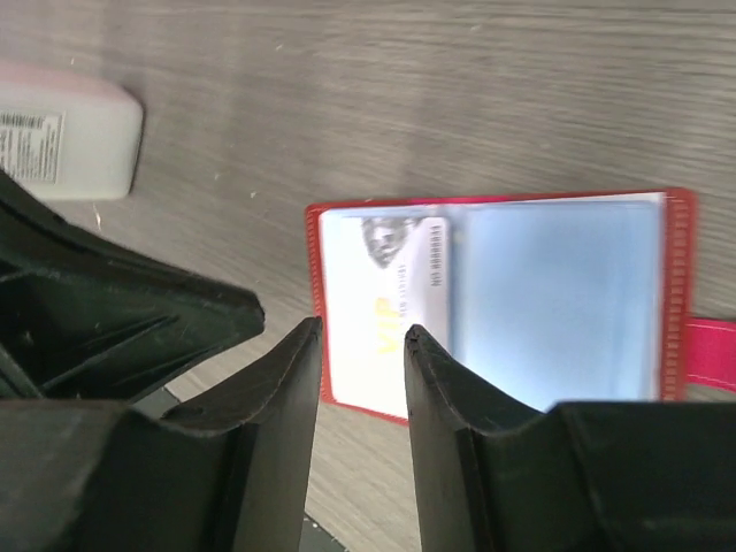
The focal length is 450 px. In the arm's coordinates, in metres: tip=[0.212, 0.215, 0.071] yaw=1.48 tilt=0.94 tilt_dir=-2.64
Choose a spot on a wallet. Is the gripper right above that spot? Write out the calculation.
Wallet: pixel (556, 293)
Where the gripper would land: (434, 305)
Error right in the image ≈ 0.048 m
Error up in the image ≈ 0.010 m
Image right, in the arm's axes = (cos(yaw), sin(yaw)) = (cos(1.48), sin(1.48)) = (0.091, 0.996)
Image up, in the arm's axes = (-sin(yaw), cos(yaw)) = (-0.996, 0.091)
Move = error right * image right + error up * image up = 0.048 * (0.091, 0.996) + 0.010 * (-0.996, 0.091) = (-0.006, 0.049) m
Goal = tip + move = (0.212, 0.215) + (-0.006, 0.049) = (0.206, 0.264) m
Distance to move = sqrt((-0.006)^2 + 0.049^2) = 0.049 m
Lined up (within 0.02 m)? 0.049 >= 0.02, so no
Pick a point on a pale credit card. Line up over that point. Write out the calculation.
Pale credit card: pixel (389, 284)
Where the gripper would land: (434, 305)
Error right in the image ≈ -0.023 m
Error up in the image ≈ 0.007 m
Image right, in the arm's axes = (cos(yaw), sin(yaw)) = (cos(1.48), sin(1.48)) = (0.091, 0.996)
Image up, in the arm's axes = (-sin(yaw), cos(yaw)) = (-0.996, 0.091)
Move = error right * image right + error up * image up = -0.023 * (0.091, 0.996) + 0.007 * (-0.996, 0.091) = (-0.009, -0.022) m
Goal = tip + move = (0.212, 0.215) + (-0.009, -0.022) = (0.203, 0.193) m
Distance to move = sqrt((-0.009)^2 + (-0.022)^2) = 0.024 m
Already lined up (within 0.02 m)? 0.024 >= 0.02, so no
